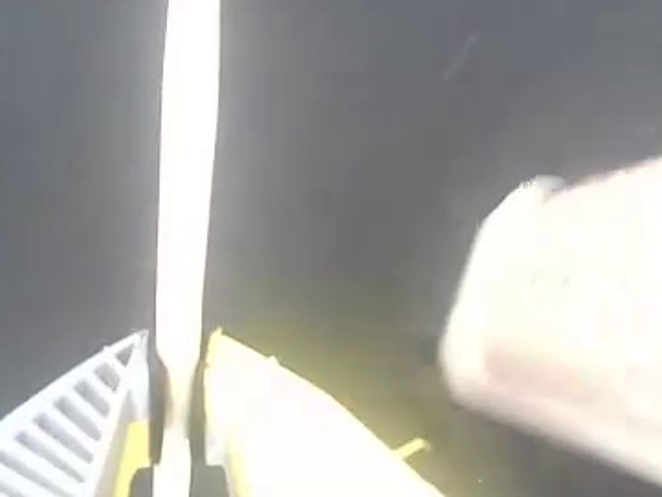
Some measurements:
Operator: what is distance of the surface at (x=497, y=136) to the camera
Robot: Looks like 29.1 cm.
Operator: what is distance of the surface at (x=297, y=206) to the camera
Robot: Looks like 26.8 cm.
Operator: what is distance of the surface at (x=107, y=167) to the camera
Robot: Looks like 25.0 cm.
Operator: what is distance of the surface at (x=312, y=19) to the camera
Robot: Looks like 27.3 cm.
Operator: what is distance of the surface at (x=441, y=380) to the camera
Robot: Looks like 28.0 cm.
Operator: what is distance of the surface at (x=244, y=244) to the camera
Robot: Looks like 26.2 cm.
